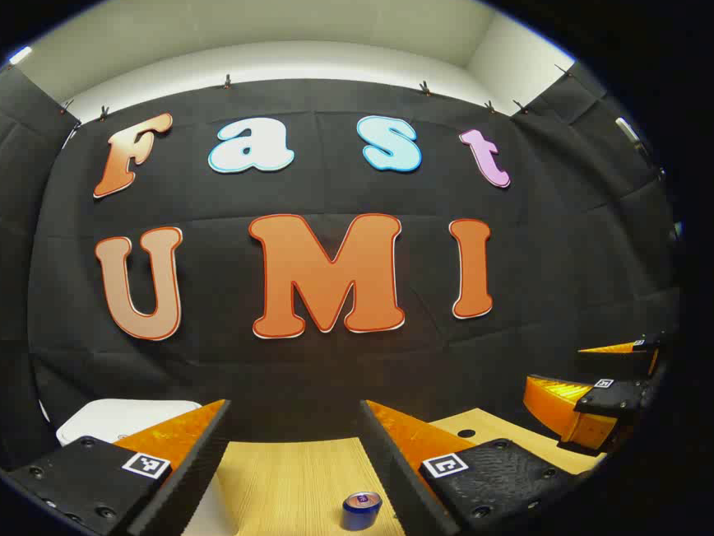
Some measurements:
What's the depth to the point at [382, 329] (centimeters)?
Estimated at 66.2 cm.
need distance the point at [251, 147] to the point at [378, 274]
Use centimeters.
Roughly 54.4 cm in a straight line.
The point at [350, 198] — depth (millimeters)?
About 687 mm.
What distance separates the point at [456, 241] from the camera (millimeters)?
The point at [456, 241] sits about 757 mm away.
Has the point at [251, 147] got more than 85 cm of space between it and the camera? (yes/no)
no
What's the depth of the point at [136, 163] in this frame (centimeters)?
I'd estimate 55.4 cm.
